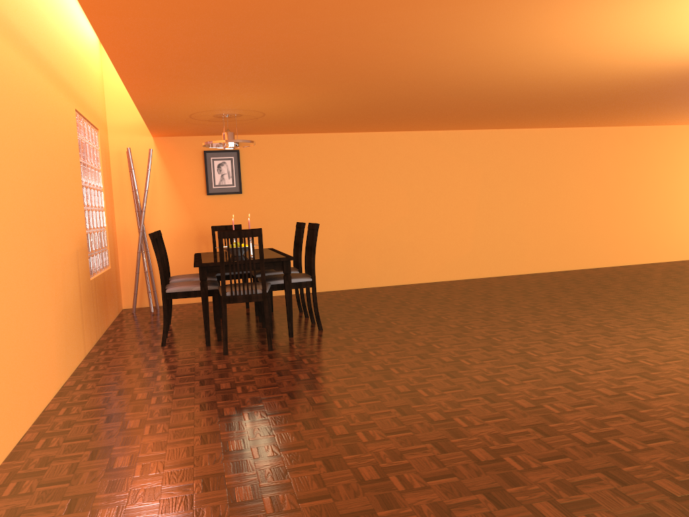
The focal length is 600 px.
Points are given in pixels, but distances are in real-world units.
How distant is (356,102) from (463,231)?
108 inches

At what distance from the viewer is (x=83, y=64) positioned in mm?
4763

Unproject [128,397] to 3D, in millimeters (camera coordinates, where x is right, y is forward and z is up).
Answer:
(-1097, 3034, -707)

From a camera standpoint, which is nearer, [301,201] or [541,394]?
[541,394]

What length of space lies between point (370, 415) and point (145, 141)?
442cm

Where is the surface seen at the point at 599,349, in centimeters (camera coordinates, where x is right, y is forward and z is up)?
(148, 348, -53)

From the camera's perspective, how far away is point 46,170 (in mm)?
3305

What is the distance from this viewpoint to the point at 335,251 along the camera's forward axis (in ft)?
21.5

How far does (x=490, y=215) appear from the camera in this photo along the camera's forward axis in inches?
274

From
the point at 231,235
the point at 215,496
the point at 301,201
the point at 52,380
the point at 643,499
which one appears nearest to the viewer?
the point at 643,499

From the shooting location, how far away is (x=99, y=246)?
5.01 metres

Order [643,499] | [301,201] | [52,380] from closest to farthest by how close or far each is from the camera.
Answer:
[643,499] < [52,380] < [301,201]

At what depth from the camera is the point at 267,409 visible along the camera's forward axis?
8.97 ft

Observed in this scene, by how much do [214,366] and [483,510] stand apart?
217 centimetres

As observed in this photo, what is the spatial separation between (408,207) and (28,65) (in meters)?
4.34

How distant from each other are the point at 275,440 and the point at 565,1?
2.17 m

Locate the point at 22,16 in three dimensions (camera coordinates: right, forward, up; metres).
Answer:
(-1.65, 3.05, 1.24)

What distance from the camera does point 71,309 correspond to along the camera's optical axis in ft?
12.1

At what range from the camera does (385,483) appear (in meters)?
1.94

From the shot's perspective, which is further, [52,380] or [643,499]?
[52,380]

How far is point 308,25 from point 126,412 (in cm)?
196

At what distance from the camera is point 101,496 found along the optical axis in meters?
1.96

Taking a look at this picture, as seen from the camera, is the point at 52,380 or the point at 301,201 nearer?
the point at 52,380
